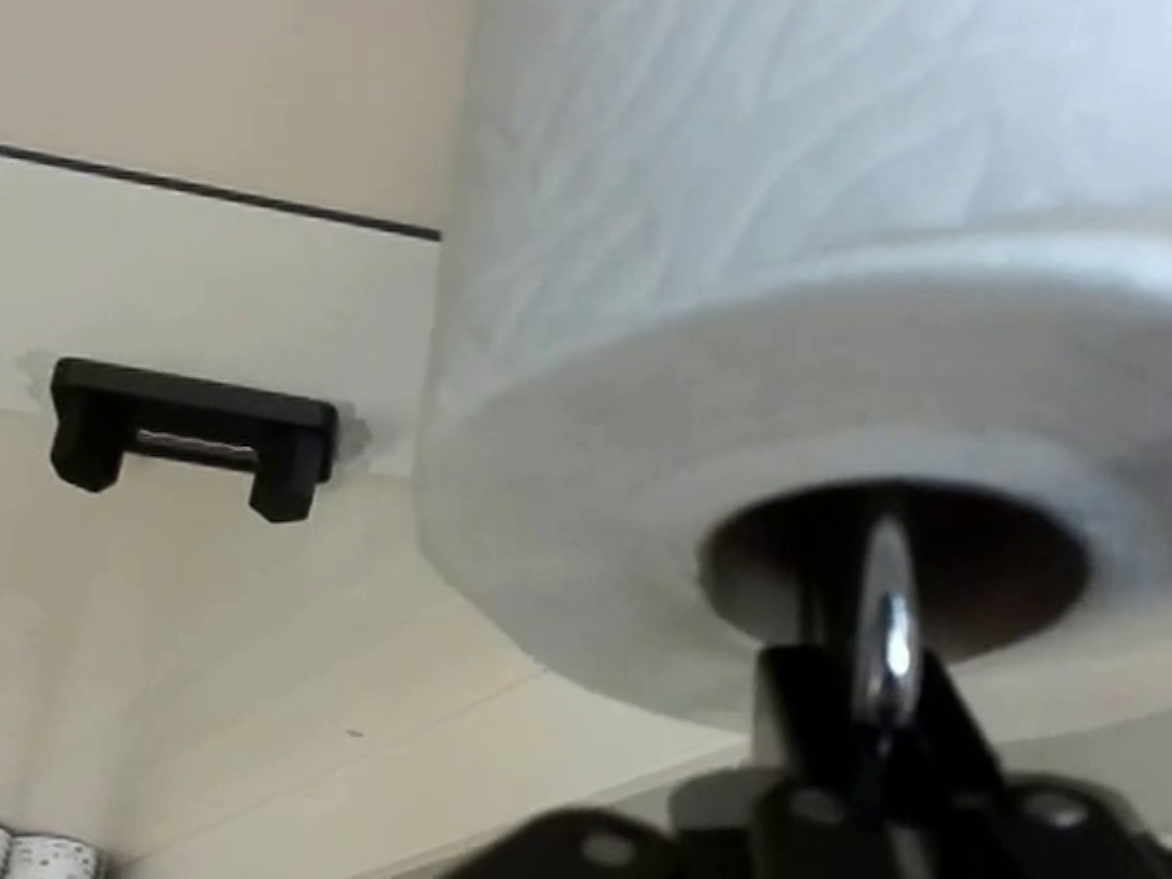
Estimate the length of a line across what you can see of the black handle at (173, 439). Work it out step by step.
Real size ≈ 13.3 cm
Opposite edges: (55, 420), (333, 466)
Size in the image = √((333 − 55)² + (466 − 420)²) = 282 px
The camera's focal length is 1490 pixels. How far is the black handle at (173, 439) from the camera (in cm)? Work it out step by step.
Distance = focal length × real size / size in the image = 1490 × 13.3 / 282 = 70.3 cm
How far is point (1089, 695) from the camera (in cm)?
19.0
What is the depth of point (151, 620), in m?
1.007
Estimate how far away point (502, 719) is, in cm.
105.1
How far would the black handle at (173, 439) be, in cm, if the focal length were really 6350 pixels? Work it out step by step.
Distance = focal length × real size / size in the image = 6350 × 13.3 / 282 = 299.5 cm
